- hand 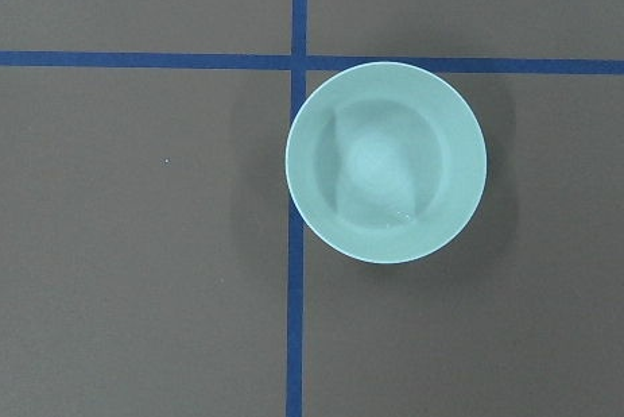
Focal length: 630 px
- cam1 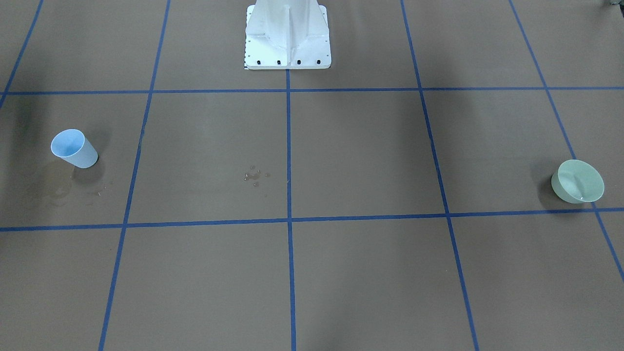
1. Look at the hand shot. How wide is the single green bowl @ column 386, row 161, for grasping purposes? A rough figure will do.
My estimate is 12 centimeters.
